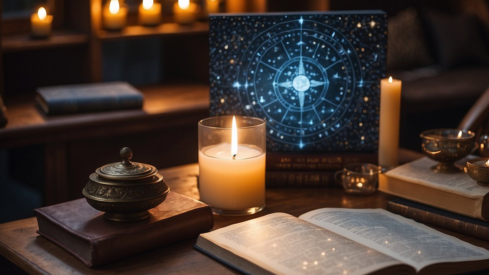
Which one is more distant from the lens: the closed book @ (121, 235) or the dark blue book @ (88, 98)? Answer in a sentence.

In terms of distance to the camera, between the closed book @ (121, 235) and the dark blue book @ (88, 98) the larger belongs to the dark blue book.

please estimate depth for the open book @ (340, 250)
Answer in a sentence.

Judging by eye, the open book @ (340, 250) is 1.03 meters from the camera.

I'd like the distance from the camera to the point at (30, 69). Answer in a sentence.

In camera coordinates, the point at (30, 69) has a depth of 2.16 meters.

Between the point at (29, 61) and the book page @ (300, 251), which is further from where the shot was taken? Answer in a sentence.

In terms of distance to the camera, between the book page @ (300, 251) and the point at (29, 61) the larger belongs to the point at (29, 61).

How far off is the point at (10, 21) from whoever took this picture? Answer in a sentence.

Along the camera's viewing axis, the point at (10, 21) is 2.10 meters out.

